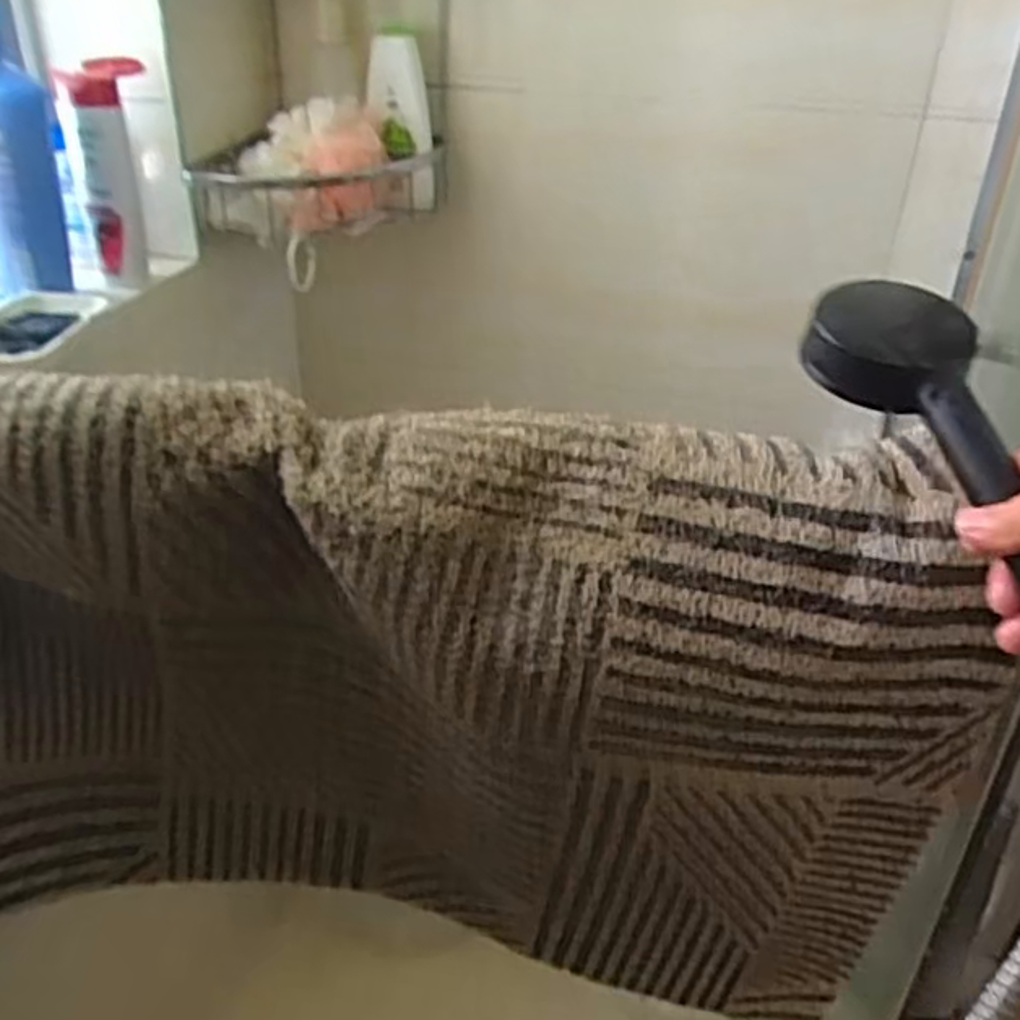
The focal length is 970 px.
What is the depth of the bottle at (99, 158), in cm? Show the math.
Edges: (90, 59), (146, 284)
Actual size ≈ 20.3 cm
Size in pixels = √((146 - 90)² + (284 - 59)²) = 232 px
Distance from the camera = focal length × actual size / size in pixels = 970 × 20.3 / 232 = 84.9 cm
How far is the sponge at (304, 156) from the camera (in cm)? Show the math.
Edges: (238, 161), (388, 161)
Actual size ≈ 14.2 cm
Size in pixels = 388 - 238 = 150 px
Distance from the camera = focal length × actual size / size in pixels = 970 × 14.2 / 150 = 91.8 cm
